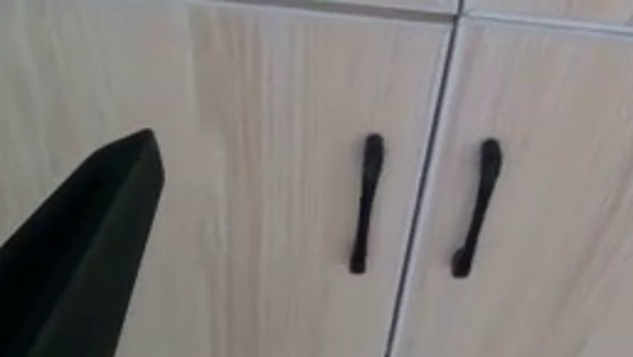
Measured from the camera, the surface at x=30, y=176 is 54cm away.
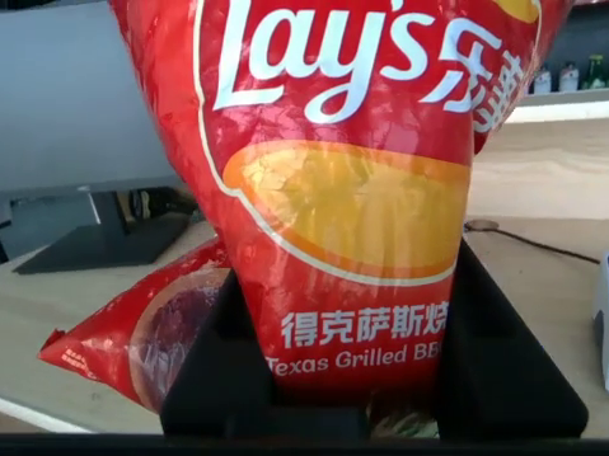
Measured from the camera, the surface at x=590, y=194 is 57cm away.
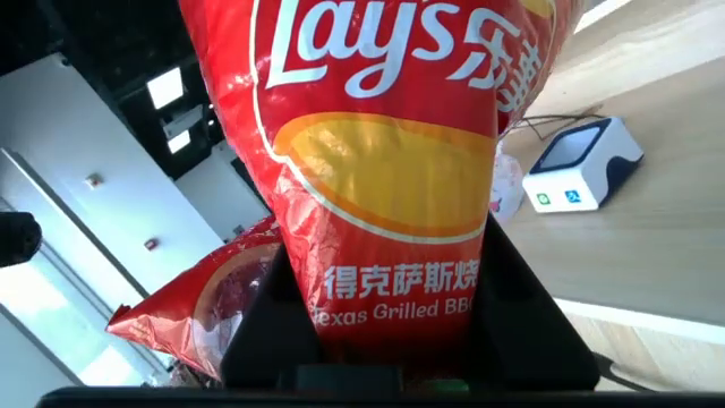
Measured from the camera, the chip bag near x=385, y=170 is 7cm away.
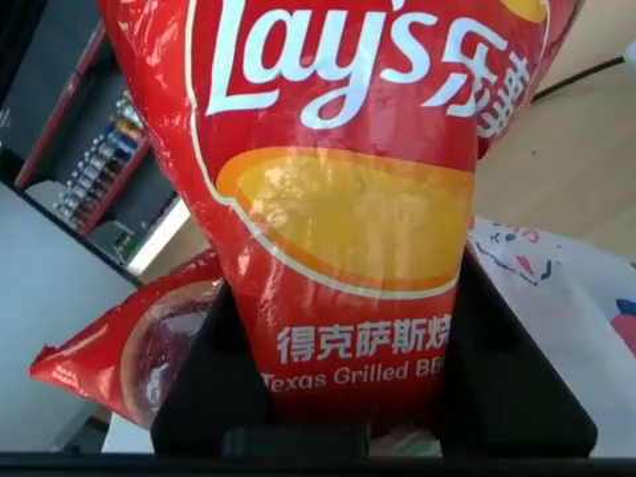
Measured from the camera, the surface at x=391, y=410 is 8cm away.
